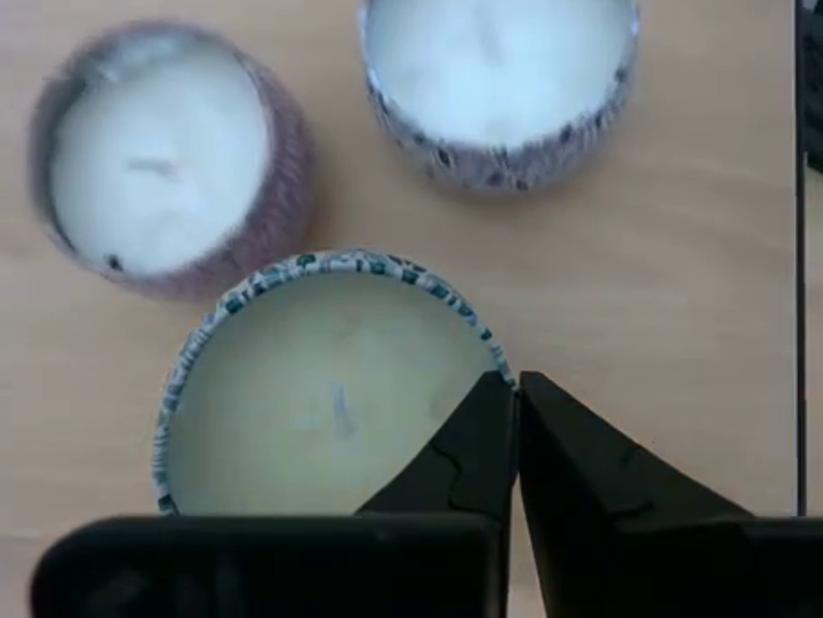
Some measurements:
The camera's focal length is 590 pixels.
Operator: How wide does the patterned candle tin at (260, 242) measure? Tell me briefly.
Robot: Maybe 0.062 m.
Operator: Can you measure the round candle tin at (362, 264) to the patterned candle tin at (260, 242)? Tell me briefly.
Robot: Looks like 0.033 m.
